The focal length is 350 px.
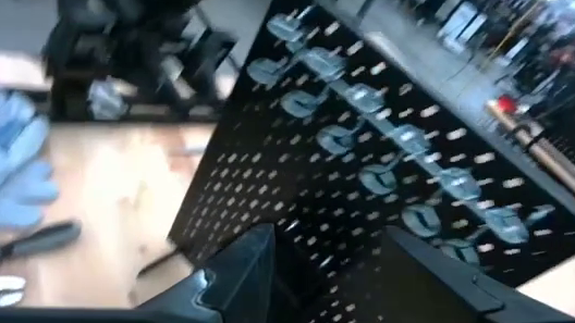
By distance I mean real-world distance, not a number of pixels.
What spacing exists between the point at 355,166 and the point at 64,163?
501mm

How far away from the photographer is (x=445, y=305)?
6.7 centimetres

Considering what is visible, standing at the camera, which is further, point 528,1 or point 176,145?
point 528,1

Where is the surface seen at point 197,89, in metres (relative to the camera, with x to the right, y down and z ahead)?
(-0.099, -0.079, 0.392)

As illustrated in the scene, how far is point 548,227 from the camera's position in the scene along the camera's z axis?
8.16 inches

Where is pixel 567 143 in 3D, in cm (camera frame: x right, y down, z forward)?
(154.0, -10.2, 187.8)

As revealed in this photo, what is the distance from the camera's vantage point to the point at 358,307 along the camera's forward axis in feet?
1.07

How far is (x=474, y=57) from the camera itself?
4.95 metres

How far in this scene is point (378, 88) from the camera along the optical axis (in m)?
0.26

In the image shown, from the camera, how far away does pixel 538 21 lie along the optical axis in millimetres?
4379

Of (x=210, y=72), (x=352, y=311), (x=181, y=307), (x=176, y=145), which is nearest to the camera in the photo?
(x=181, y=307)

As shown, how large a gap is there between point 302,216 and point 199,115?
0.52m

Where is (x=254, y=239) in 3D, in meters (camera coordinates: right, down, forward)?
(-0.008, 0.020, 0.089)

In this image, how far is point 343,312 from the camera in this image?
33.7cm

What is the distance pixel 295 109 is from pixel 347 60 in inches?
2.61

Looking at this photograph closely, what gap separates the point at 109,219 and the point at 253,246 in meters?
0.53

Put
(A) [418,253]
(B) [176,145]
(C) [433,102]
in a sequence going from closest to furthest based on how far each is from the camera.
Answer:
(A) [418,253], (C) [433,102], (B) [176,145]

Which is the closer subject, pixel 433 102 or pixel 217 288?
pixel 217 288

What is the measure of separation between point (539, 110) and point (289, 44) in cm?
235.6

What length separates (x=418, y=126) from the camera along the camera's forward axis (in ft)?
0.81

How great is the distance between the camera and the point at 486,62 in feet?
15.90

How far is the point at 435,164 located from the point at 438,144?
0.01 m

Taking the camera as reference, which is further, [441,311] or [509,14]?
[509,14]
